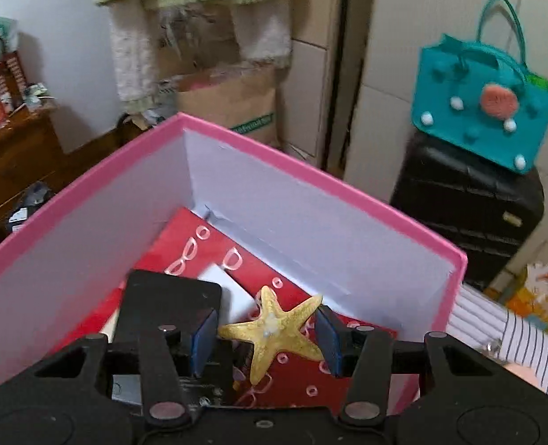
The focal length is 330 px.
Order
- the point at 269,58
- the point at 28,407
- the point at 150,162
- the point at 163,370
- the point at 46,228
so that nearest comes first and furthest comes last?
1. the point at 28,407
2. the point at 163,370
3. the point at 46,228
4. the point at 150,162
5. the point at 269,58

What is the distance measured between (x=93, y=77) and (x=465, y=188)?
4.683ft

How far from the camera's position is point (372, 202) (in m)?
0.17

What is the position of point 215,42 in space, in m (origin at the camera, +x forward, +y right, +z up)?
(1.197, -0.232, 0.738)

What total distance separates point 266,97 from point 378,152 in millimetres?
413

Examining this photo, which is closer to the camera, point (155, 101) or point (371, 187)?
point (155, 101)

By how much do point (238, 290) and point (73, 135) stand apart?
1436 millimetres

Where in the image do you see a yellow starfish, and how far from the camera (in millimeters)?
[275, 333], 143 millimeters

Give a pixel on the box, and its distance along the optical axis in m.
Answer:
[312,182], 0.191 m

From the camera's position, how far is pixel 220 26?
1102mm

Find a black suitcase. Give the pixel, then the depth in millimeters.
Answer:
[468,208], 664 millimeters

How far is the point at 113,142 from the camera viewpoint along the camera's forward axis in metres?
1.45

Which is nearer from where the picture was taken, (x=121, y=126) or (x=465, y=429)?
(x=465, y=429)

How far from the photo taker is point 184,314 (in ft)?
0.61

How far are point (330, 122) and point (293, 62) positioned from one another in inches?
17.29

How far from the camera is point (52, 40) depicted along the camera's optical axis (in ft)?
3.05

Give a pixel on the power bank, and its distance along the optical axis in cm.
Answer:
(170,306), 18.8 cm

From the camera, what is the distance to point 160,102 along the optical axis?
106.0cm

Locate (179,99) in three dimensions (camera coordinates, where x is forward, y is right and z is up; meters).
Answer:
(0.970, -0.296, 0.393)

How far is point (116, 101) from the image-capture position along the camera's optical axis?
4.418 feet

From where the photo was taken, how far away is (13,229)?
2.514 ft
